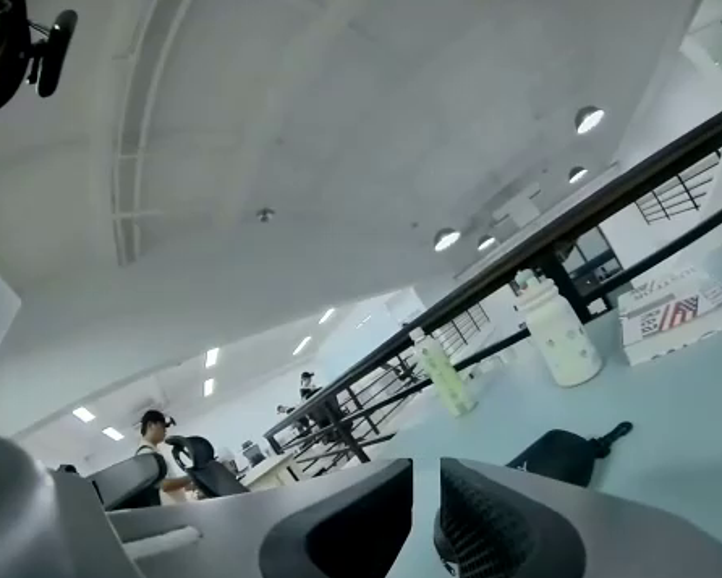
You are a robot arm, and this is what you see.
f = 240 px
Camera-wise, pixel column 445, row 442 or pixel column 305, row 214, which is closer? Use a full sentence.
Out of pixel column 445, row 442 and pixel column 305, row 214, closest to the camera is pixel column 445, row 442.

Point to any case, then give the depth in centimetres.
column 560, row 455, 13cm

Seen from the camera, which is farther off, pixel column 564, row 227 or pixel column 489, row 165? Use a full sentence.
Comparing pixel column 564, row 227 with pixel column 489, row 165, the object at greater depth is pixel column 489, row 165.

